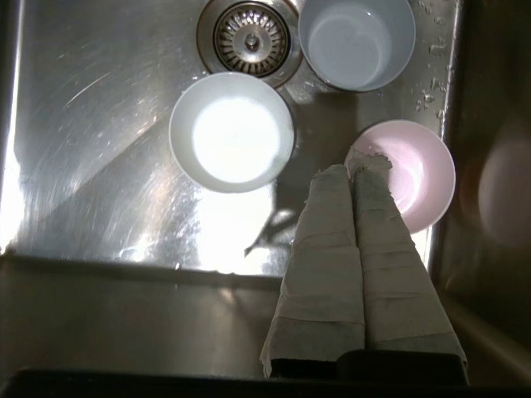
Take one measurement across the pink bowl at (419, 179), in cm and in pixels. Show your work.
Physical size ≈ 12.2 cm
Endpoints: (372, 126), (446, 209)
Size in pixels = √((446 - 372)² + (209 - 126)²) = 111 px
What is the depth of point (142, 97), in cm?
38.6
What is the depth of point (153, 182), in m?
0.397
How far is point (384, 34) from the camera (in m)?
0.415
